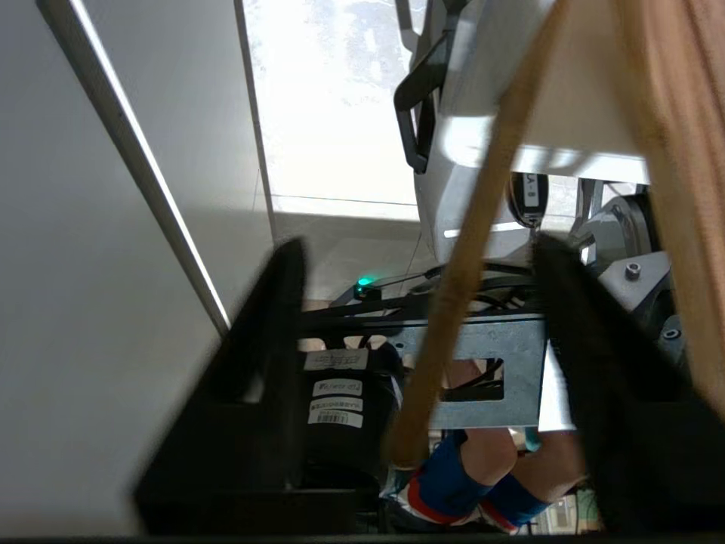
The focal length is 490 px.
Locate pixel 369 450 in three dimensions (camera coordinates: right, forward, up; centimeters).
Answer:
(0.4, 33.5, -12.2)

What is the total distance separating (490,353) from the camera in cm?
35.5

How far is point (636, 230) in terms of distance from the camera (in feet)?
1.29

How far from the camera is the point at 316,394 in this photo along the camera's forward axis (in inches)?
14.16

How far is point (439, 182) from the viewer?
64.7cm

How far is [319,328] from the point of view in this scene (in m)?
0.37

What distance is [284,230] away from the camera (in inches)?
45.97

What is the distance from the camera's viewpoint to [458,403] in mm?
402

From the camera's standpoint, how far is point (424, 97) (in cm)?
54.5

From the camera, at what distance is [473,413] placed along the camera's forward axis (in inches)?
15.78
